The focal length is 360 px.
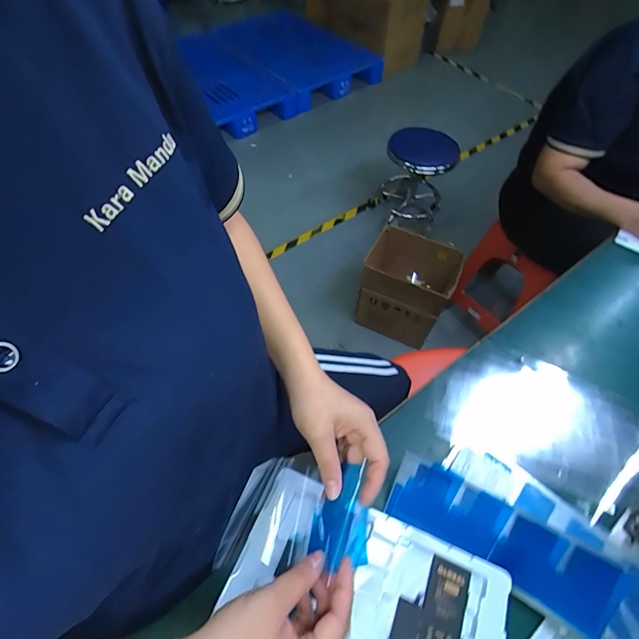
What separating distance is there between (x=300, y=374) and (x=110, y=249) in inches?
8.19

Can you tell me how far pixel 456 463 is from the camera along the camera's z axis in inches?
19.65

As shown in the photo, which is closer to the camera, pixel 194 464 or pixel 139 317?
pixel 139 317

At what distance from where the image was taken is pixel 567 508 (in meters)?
0.464

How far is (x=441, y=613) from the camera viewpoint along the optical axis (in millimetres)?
376

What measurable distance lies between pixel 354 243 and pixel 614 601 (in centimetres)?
130.9

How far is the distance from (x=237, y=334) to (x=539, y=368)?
60.5 centimetres

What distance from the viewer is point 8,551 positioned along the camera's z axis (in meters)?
0.148

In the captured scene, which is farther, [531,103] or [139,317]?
[531,103]

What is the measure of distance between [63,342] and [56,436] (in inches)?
1.65

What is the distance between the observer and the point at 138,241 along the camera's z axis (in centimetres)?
18.7

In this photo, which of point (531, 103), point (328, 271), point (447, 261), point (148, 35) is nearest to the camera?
point (148, 35)

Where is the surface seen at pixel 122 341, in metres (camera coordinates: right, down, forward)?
(-0.101, 0.011, 0.184)

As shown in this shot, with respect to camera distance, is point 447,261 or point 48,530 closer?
point 48,530

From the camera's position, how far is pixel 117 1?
0.180m

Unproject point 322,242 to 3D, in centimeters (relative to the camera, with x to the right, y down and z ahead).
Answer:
(1.6, -36.0, 169.3)

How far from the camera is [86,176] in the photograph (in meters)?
0.168

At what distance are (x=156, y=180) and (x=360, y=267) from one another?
133.5 cm

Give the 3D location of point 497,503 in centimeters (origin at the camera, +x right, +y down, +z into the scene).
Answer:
(22.0, 22.7, 44.5)

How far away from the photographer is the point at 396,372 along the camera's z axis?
2.217ft

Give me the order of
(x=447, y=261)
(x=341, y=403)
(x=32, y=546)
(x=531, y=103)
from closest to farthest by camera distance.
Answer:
(x=32, y=546) → (x=341, y=403) → (x=447, y=261) → (x=531, y=103)

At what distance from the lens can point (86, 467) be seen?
0.171 metres

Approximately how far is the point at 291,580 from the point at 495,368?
0.490 meters
